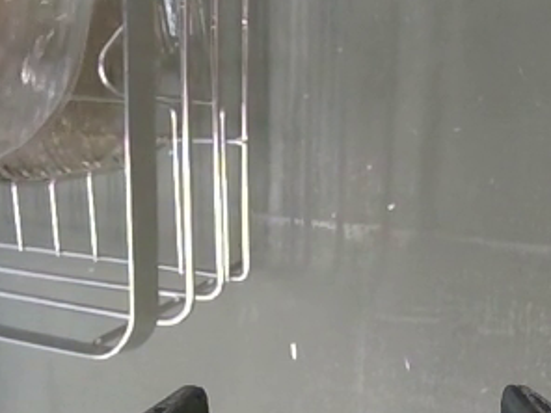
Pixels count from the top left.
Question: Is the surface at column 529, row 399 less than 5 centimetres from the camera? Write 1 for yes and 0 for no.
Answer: 0

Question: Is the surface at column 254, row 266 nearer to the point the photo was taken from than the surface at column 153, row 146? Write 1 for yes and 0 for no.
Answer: 0

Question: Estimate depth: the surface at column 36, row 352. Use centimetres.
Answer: About 47.2 centimetres

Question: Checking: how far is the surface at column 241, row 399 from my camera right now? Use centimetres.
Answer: About 38.2 centimetres

